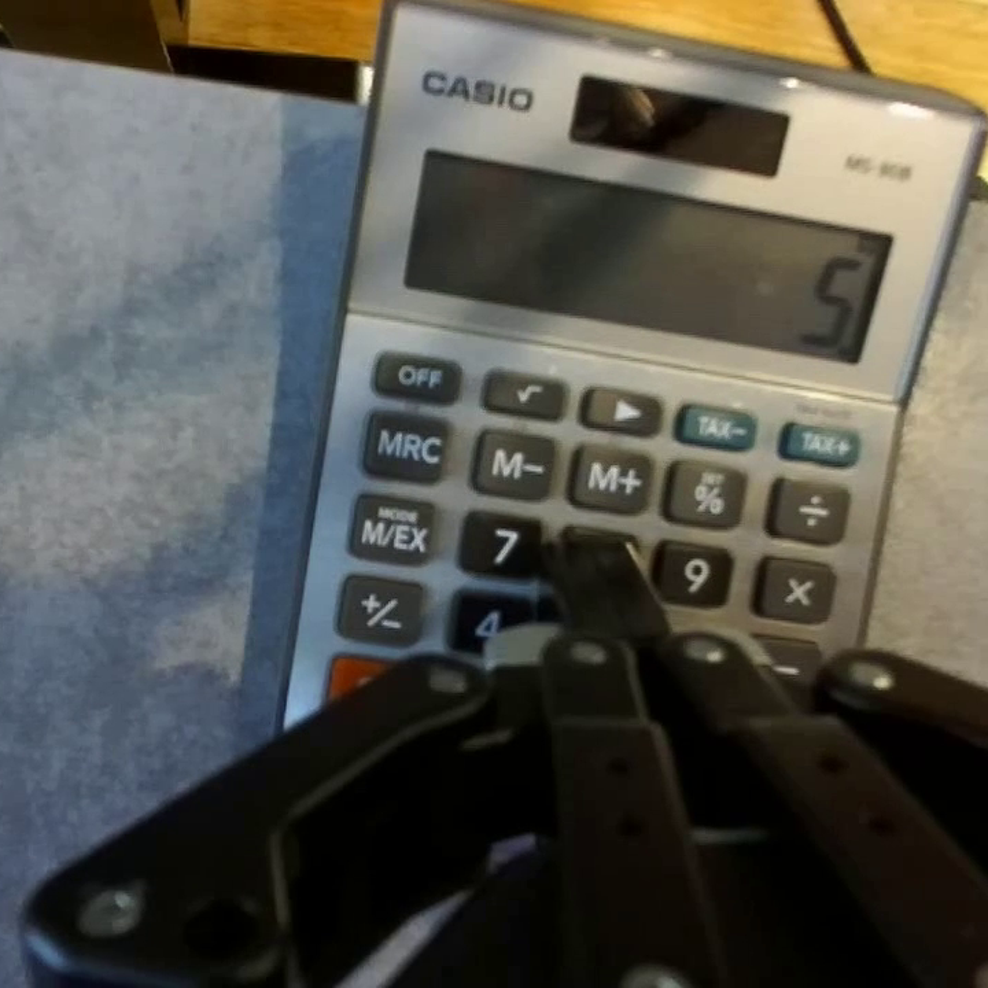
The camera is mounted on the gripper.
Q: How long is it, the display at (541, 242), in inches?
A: 3.2 in
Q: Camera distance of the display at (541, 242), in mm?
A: 170 mm
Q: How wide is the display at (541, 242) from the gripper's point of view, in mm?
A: 22 mm
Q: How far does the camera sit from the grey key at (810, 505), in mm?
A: 178 mm
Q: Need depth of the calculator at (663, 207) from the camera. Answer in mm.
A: 170 mm
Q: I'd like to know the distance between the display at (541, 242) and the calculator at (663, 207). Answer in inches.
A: 0.8 in
